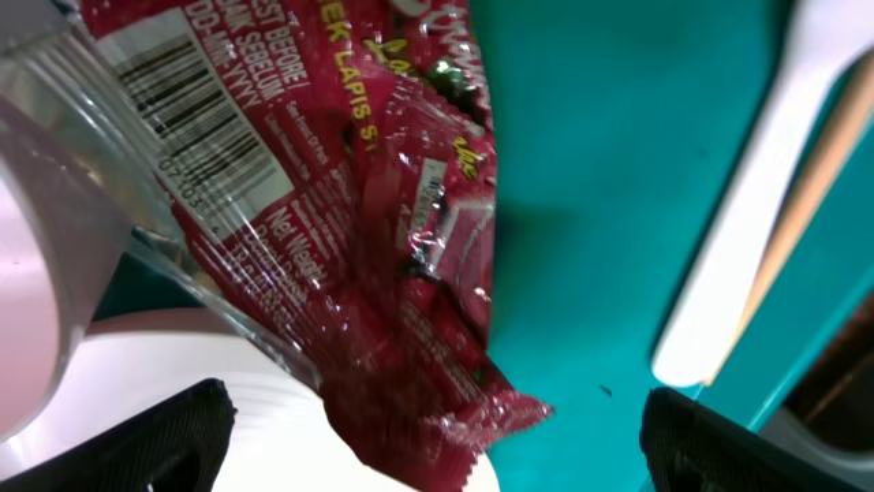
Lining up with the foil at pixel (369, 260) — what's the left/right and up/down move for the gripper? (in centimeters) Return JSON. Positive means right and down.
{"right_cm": -1.4, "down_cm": -2.9}
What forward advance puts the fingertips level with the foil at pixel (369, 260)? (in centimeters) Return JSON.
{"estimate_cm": 1.2}
